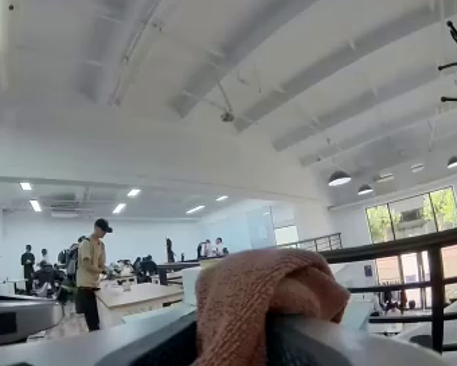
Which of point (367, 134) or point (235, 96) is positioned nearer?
point (235, 96)

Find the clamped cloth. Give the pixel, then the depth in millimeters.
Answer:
(256, 295), 73 millimeters

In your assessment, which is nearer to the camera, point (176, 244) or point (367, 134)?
point (367, 134)

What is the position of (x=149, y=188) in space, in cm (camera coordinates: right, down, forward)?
(-124.4, 5.8, 310.8)

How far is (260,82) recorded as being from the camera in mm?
3455

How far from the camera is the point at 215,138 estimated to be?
13.882 ft

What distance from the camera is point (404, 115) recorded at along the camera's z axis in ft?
12.352

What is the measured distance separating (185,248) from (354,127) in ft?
18.156

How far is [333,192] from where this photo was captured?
20.799 ft

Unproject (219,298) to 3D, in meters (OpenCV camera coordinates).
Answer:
(-0.004, 0.049, 0.078)

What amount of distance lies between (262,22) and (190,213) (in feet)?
16.731

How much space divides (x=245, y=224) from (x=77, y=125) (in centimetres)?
486.1

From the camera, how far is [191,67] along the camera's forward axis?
2904 millimetres

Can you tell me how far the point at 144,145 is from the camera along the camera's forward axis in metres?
3.195

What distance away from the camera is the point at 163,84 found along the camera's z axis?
304.4 centimetres

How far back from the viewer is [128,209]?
573.1 centimetres

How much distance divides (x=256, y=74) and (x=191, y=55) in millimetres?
1122

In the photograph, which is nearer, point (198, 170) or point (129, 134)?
point (129, 134)
